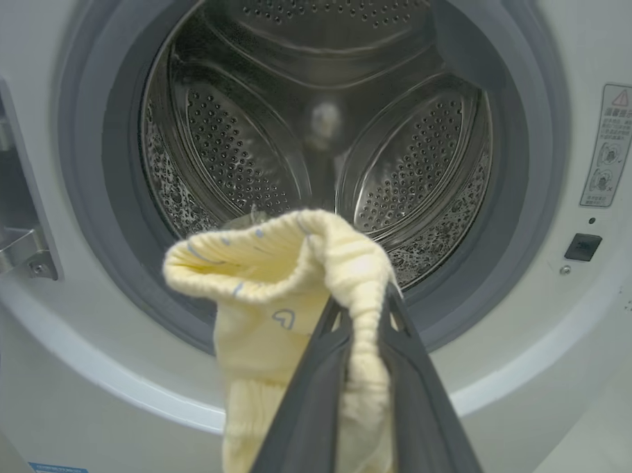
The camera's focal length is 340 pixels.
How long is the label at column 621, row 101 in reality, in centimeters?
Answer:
8.3 centimeters
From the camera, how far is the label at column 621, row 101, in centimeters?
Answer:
21.0 centimeters
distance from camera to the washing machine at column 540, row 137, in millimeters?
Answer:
214 millimeters
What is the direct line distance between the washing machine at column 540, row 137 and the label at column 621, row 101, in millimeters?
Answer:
55 millimeters
